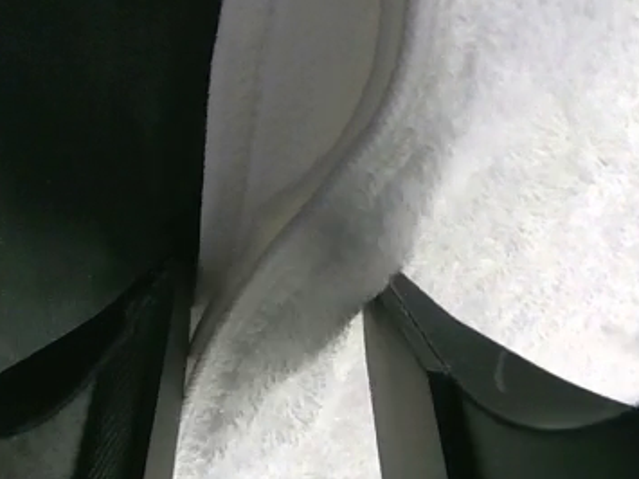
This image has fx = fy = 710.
### What's the distance from my viewpoint to pixel (398,137)? A rough figure will do. Write numbers in words.
eleven centimetres

### Along the optical axis, what's the offset from pixel (112,398) to pixel (425,211)? A rough figure will do. Write numbers in words.
five centimetres

### For this image, determine the depth of pixel (454,443). A rough figure will do. Write numbers in words.
seven centimetres

### Depth estimate for pixel (402,126), please. A rough figure will do. Write numbers in words.
eleven centimetres

### Tell me the distance from the viewpoint to pixel (288,283). A rough figure will do. Write numbers in words.
twelve centimetres

